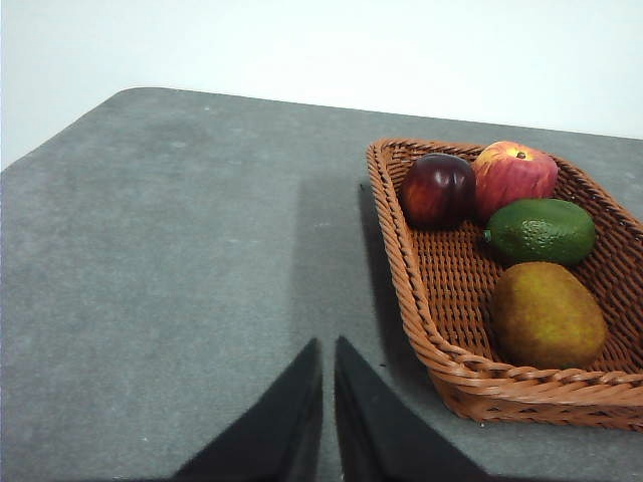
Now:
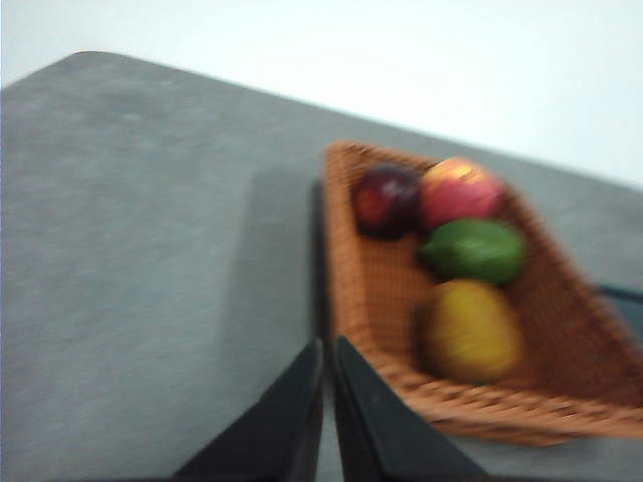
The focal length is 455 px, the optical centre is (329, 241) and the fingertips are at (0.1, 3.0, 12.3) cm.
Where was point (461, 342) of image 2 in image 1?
[539, 326]
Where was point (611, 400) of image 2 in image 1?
out of view
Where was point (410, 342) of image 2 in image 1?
[484, 331]
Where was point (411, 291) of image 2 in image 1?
[477, 280]
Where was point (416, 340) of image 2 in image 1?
[491, 329]
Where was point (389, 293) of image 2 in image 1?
[453, 284]
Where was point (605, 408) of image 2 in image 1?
out of view
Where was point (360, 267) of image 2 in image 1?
[415, 261]
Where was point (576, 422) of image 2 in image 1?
out of view
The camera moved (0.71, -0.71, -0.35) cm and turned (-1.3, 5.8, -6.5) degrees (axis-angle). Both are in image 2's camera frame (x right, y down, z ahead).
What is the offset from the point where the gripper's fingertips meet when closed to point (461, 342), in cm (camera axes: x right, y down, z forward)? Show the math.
Same point in image 1: (539, 326)
Lens distortion: small
Without the rotation = (539, 326) rotated by (1.3, -5.8, 6.5) degrees = (475, 332)
Parallax in x = 475 - 461 = 14 px
Pixels from centre = 475 - 329 = 146 px
Depth = (focal length · move right - pixels from centre · move ahead) / parallax = (455 · 0.71 - 146 · (-0.35)) / 14 = (323.05 - (-51.1)) / 14 = 374.15 / 14 = 26.7 cm
Right of the camera = (x - centre x) · depth / focal length = (461 - 329) · 26.7 / 455 = 7.7 cm
Down from the camera = (y - centre y) · depth / focal length = (342 - 241) · 26.7 / 455 = 5.9 cm
From the fingertips = (right, down, depth) - fingertips = (7.7, 5.9, 26.7) - (0.1, 3.0, 12.3) = (7.6, 2.9, 14.4) cm
Would closing now pinch that exact spot? no
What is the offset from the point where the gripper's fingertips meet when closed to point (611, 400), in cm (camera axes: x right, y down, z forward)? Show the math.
Same point in image 1: out of view, so can't triangulate
Estimated depth ≈ 27.1 cm
Right of the camera = (x - centre x) · depth / focal length = (611 - 329) · 27.1 / 455 = 16.8 cm
Down from the camera = (y - centre y) · depth / focal length = (400 - 241) · 27.1 / 455 = 9.5 cm
From the fingertips = (right, down, depth) - fingertips = (16.8, 9.5, 27.1) - (0.1, 3.0, 12.3) = (16.7, 6.5, 14.8) cm
Would closing now pinch that exact spot? no
